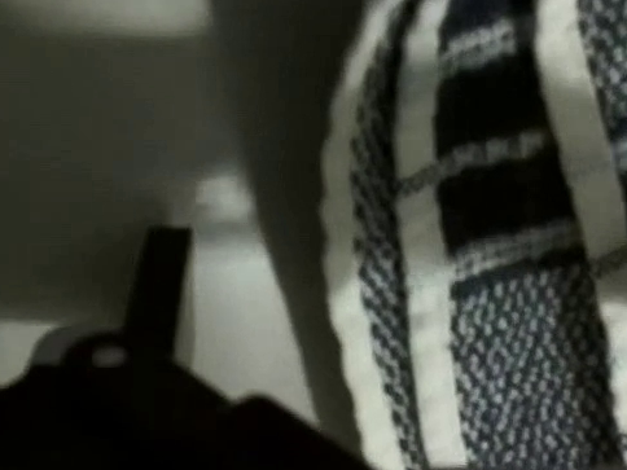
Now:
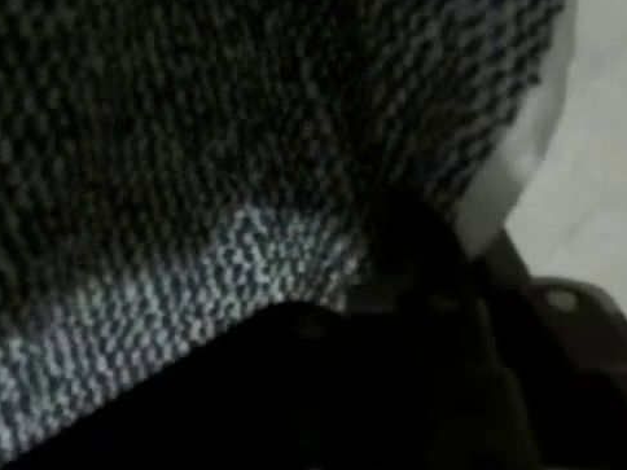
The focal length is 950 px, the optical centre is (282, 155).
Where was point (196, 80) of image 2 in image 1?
out of view
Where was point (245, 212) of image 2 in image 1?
out of view
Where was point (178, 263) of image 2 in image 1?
out of view
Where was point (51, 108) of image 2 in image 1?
out of view
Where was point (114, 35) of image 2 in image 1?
out of view
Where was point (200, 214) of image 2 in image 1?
out of view
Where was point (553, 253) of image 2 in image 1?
out of view
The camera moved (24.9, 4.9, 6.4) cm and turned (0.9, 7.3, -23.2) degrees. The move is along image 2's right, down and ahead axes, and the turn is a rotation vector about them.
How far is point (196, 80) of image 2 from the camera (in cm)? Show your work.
In image 1: out of view, so can't triangulate
Depth ≈ 17.4 cm
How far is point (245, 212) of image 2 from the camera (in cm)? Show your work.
In image 1: out of view, so can't triangulate
Depth ≈ 18.1 cm
